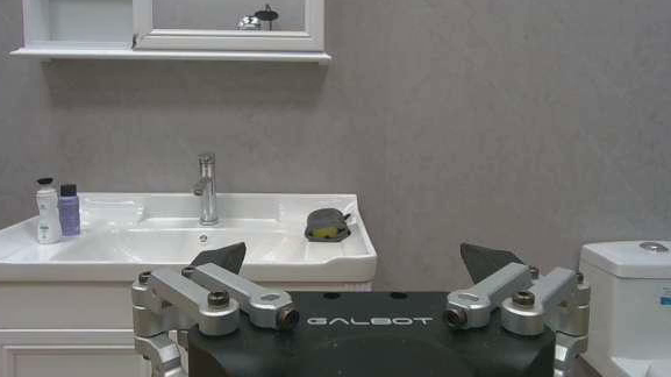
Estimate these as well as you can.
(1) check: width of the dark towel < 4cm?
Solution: no
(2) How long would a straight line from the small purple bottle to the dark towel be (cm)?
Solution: 61.1cm
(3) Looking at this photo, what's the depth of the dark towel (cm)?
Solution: 106.7cm
